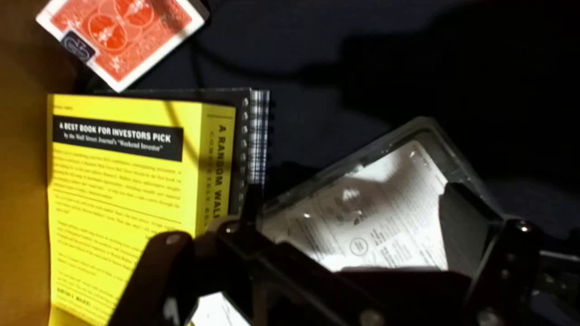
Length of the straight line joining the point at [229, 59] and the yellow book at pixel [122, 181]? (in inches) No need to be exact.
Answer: 4 inches.
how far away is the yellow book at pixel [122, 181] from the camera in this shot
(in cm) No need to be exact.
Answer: 21 centimetres.
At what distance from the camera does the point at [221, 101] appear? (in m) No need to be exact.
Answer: 0.21 metres.
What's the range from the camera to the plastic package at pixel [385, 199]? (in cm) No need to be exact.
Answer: 19 centimetres.
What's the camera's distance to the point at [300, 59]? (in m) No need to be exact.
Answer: 0.22 metres.
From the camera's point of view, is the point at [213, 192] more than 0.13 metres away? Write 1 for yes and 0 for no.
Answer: 1
